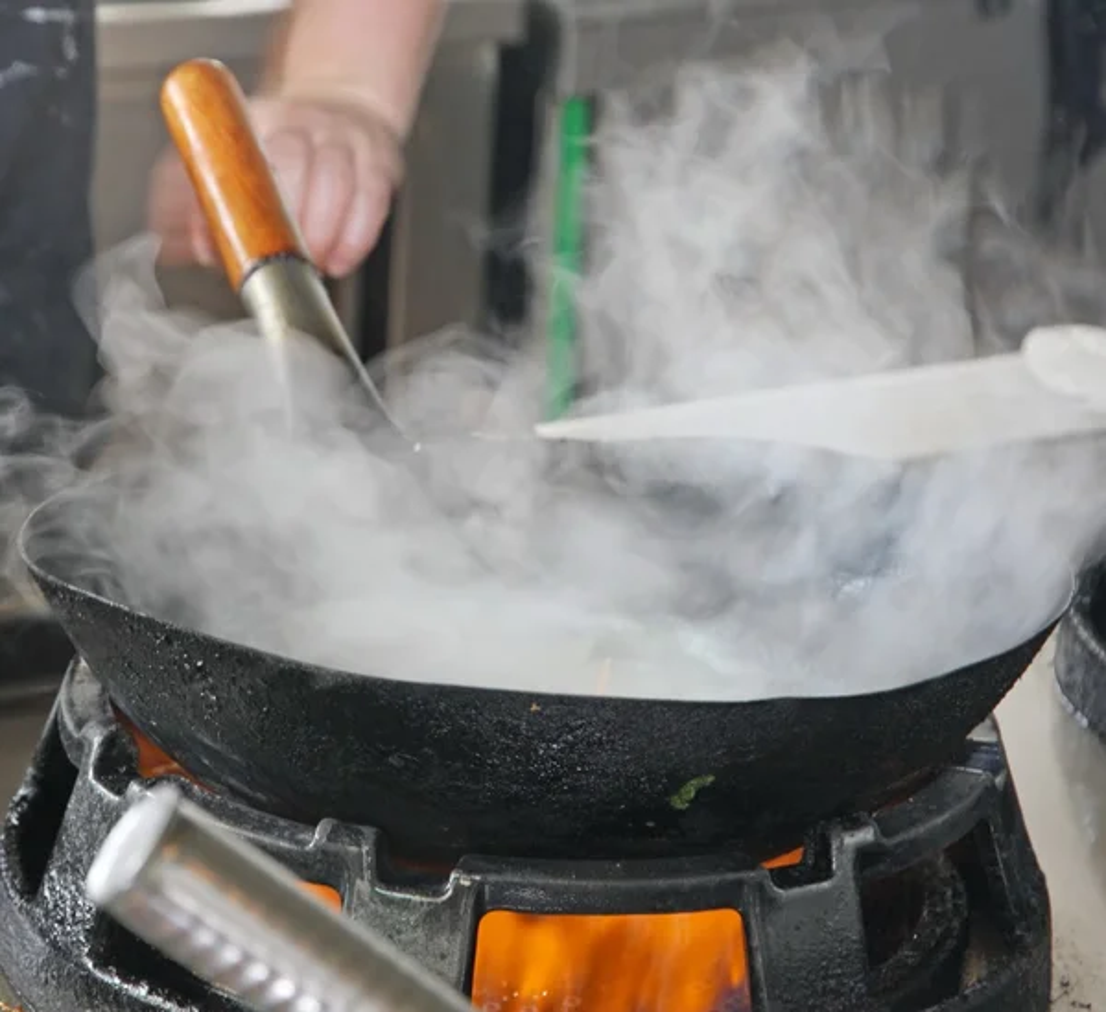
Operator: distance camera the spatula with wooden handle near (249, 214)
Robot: 0.931 meters
